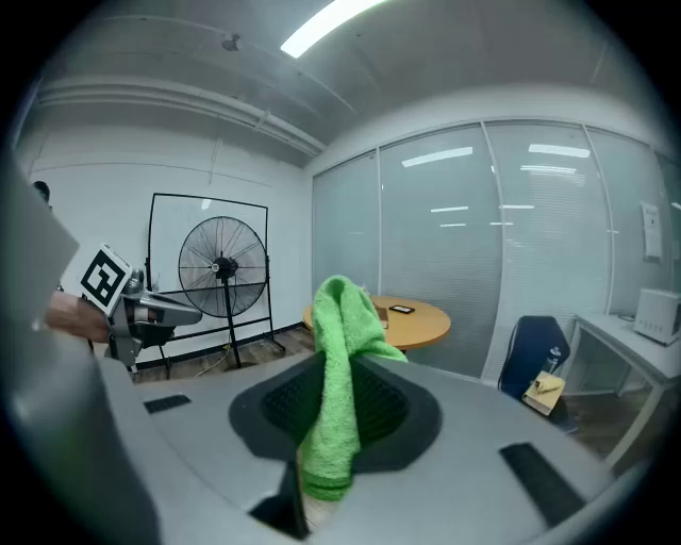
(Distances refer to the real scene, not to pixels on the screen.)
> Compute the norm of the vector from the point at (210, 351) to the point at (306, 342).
Roughly 1.22 m.
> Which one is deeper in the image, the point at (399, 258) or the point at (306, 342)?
The point at (306, 342).
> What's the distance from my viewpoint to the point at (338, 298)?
Roughly 0.12 m.
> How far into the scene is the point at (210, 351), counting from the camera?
Roughly 1.46 m.
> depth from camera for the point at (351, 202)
Roughly 1.81 m.
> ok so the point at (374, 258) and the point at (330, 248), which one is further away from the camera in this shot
The point at (330, 248).
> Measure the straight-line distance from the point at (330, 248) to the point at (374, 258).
Roughly 0.64 m.
